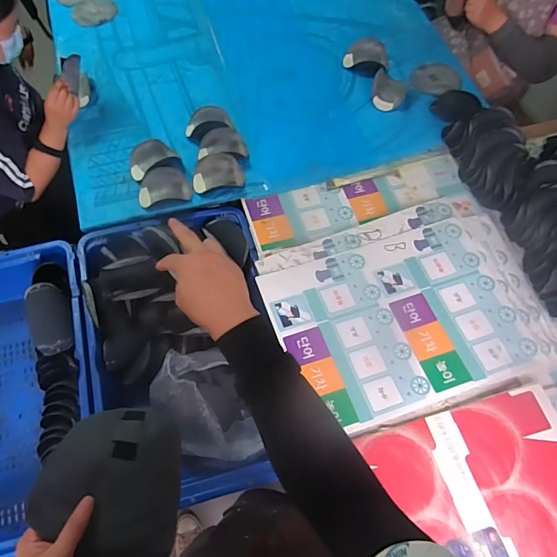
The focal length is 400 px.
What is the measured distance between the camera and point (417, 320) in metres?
0.948

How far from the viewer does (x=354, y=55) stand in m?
1.388

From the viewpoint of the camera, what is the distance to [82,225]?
100.8 centimetres

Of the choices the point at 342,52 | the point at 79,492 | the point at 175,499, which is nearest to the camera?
the point at 79,492

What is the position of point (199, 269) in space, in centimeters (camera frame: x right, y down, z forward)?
(-9.0, -1.0, 44.2)

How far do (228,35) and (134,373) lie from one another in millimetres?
1176

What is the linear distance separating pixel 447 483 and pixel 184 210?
0.873 m

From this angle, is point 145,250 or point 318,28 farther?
point 318,28

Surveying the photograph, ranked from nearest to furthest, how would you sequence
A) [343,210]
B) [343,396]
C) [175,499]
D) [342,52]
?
[175,499] < [343,396] < [343,210] < [342,52]

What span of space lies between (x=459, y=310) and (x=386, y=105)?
689 mm

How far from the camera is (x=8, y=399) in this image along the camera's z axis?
95.3cm

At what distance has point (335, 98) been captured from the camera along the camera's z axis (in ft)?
4.206

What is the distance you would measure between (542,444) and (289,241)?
0.694m

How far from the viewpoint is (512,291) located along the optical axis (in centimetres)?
102.1

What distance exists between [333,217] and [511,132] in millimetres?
507

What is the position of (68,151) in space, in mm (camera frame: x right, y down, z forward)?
(-606, -365, 1113)

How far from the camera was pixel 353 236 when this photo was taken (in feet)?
3.411

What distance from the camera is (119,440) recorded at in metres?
0.471

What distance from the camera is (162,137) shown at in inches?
46.07

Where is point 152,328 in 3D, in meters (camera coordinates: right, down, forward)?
(-0.301, 0.121, 0.916)

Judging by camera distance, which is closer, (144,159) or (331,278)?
(331,278)

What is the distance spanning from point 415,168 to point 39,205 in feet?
3.798

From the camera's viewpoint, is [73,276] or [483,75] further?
[483,75]
